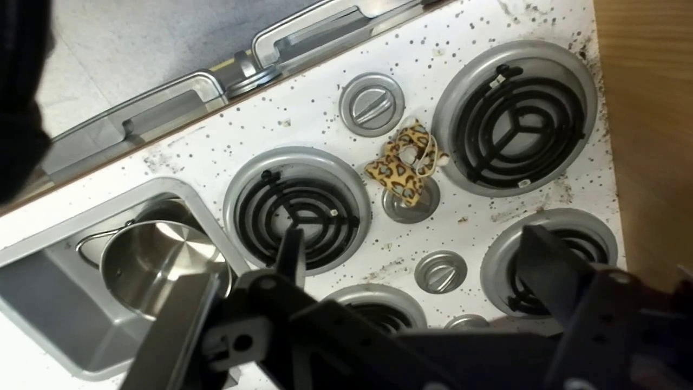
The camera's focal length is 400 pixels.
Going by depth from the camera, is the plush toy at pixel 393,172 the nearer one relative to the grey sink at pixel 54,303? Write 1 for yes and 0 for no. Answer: 1
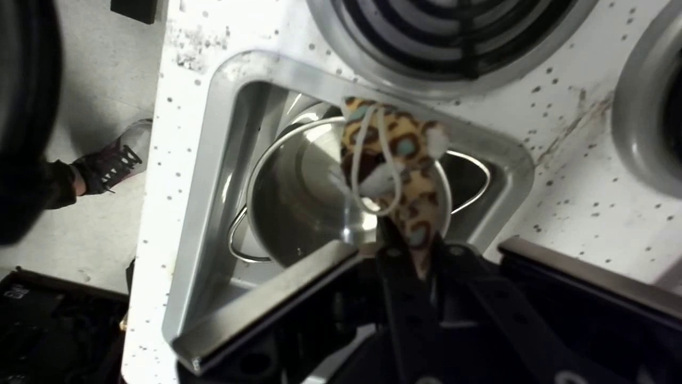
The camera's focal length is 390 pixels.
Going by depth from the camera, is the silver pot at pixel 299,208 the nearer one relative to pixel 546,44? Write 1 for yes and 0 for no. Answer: 0
